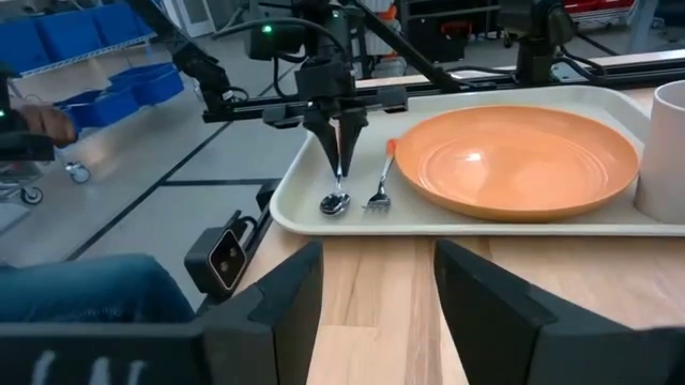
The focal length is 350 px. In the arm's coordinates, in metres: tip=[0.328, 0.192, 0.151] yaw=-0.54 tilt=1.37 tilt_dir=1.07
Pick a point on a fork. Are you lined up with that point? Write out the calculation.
Fork: at (379, 202)
Going straight down, the gripper lands: below the image
Gap right in the image: about -0.004 m
Gap up in the image: about 0.234 m
Image right, in the arm's axes = (cos(yaw), sin(yaw)) = (cos(-0.54), sin(-0.54)) = (0.858, -0.514)
Image up, in the arm's axes = (-sin(yaw), cos(yaw)) = (0.514, 0.858)
Move = gap right * image right + gap up * image up = -0.004 * (0.858, -0.514) + 0.234 * (0.514, 0.858) = (0.117, 0.203) m
New position = tip + move = (0.328, 0.192) + (0.117, 0.203) = (0.445, 0.395) m
Distance to move = sqrt(0.117^2 + 0.203^2) = 0.234 m
Lined up (within 0.02 m)? 0.234 >= 0.02, so no
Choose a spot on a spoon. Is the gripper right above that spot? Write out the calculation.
Spoon: at (334, 204)
Going straight down, the gripper lands: below the image
Gap right in the image: about -0.054 m
Gap up in the image: about 0.238 m
Image right, in the arm's axes = (cos(yaw), sin(yaw)) = (cos(-0.54), sin(-0.54)) = (0.858, -0.514)
Image up, in the arm's axes = (-sin(yaw), cos(yaw)) = (0.514, 0.858)
Move = gap right * image right + gap up * image up = -0.054 * (0.858, -0.514) + 0.238 * (0.514, 0.858) = (0.076, 0.232) m
New position = tip + move = (0.328, 0.192) + (0.076, 0.232) = (0.404, 0.424) m
Distance to move = sqrt(0.076^2 + 0.232^2) = 0.244 m
Lined up (within 0.02 m)? 0.244 >= 0.02, so no
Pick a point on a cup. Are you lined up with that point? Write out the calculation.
Cup: at (659, 194)
Going straight down, the gripper lands: below the image
Gap right in the image: about 0.230 m
Gap up in the image: about 0.162 m
Image right, in the arm's axes = (cos(yaw), sin(yaw)) = (cos(-0.54), sin(-0.54)) = (0.858, -0.514)
Image up, in the arm's axes = (-sin(yaw), cos(yaw)) = (0.514, 0.858)
Move = gap right * image right + gap up * image up = 0.230 * (0.858, -0.514) + 0.162 * (0.514, 0.858) = (0.281, 0.021) m
New position = tip + move = (0.328, 0.192) + (0.281, 0.021) = (0.609, 0.213) m
Distance to move = sqrt(0.281^2 + 0.021^2) = 0.282 m
Lined up (within 0.02 m)? 0.282 >= 0.02, so no
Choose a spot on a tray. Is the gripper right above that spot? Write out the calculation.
Tray: at (414, 217)
Going straight down, the gripper lands: below the image
Gap right in the image: about 0.029 m
Gap up in the image: about 0.206 m
Image right, in the arm's axes = (cos(yaw), sin(yaw)) = (cos(-0.54), sin(-0.54)) = (0.858, -0.514)
Image up, in the arm's axes = (-sin(yaw), cos(yaw)) = (0.514, 0.858)
Move = gap right * image right + gap up * image up = 0.029 * (0.858, -0.514) + 0.206 * (0.514, 0.858) = (0.131, 0.162) m
New position = tip + move = (0.328, 0.192) + (0.131, 0.162) = (0.459, 0.354) m
Distance to move = sqrt(0.131^2 + 0.162^2) = 0.208 m
Lined up (within 0.02 m)? 0.208 >= 0.02, so no
